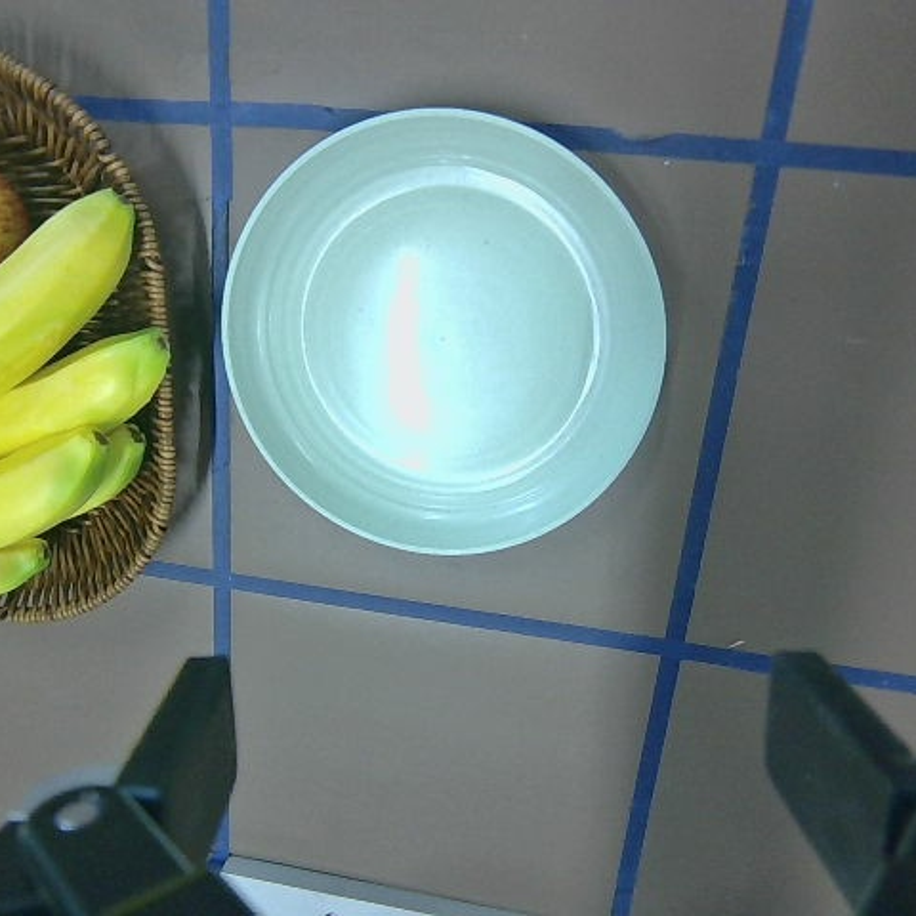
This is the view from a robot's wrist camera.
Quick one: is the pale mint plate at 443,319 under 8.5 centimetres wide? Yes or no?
no
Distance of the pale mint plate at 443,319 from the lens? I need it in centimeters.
40.4
